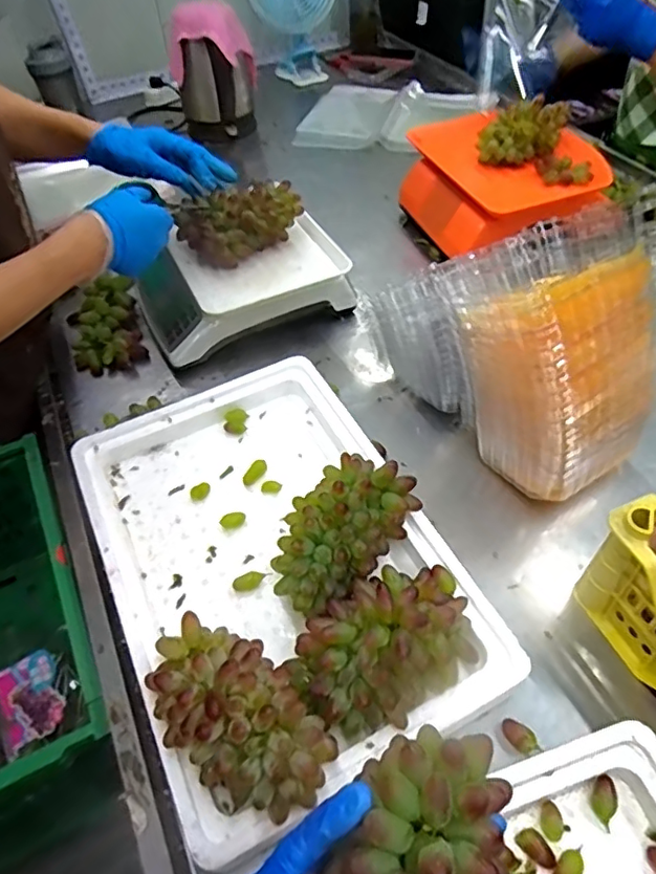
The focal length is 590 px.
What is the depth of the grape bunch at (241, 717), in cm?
45.8
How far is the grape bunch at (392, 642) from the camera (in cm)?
48.2
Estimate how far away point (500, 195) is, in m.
0.850
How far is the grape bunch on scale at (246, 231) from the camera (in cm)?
79.6
